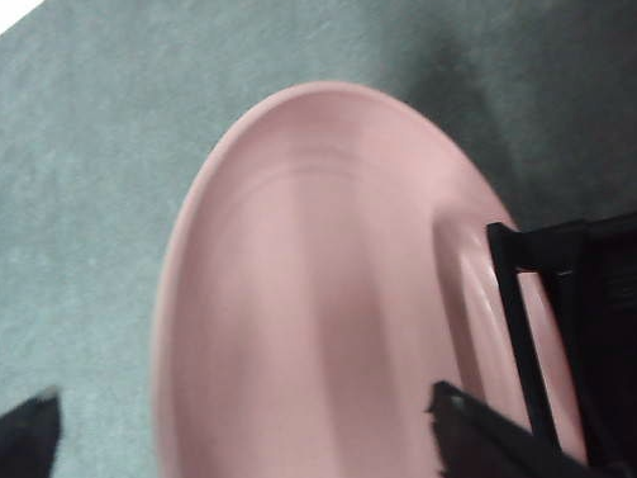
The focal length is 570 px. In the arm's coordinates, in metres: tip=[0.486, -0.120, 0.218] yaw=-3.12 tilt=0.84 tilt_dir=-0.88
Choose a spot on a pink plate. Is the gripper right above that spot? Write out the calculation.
Pink plate: pixel (340, 341)
Spot straight below the gripper: (419, 410)
Gap right in the picture ≈ -0.016 m
Gap up in the picture ≈ 0.022 m
Picture right, in the arm's axes = (cos(yaw), sin(yaw)) = (cos(-3.12), sin(-3.12)) = (-1.000, -0.022)
Picture up, in the arm's axes = (-sin(yaw), cos(yaw)) = (0.022, -1.000)
Move = gap right · picture right + gap up · picture up = -0.016 · (-1.000, -0.022) + 0.022 · (0.022, -1.000) = (0.016, -0.022) m
Goal = tip + move = (0.486, -0.120) + (0.016, -0.022) = (0.502, -0.142) m
Distance to move = √(0.016² + (-0.022)²) = 0.027 m
Lined up (within 0.02 m)? 0.027 ≥ 0.02, so no
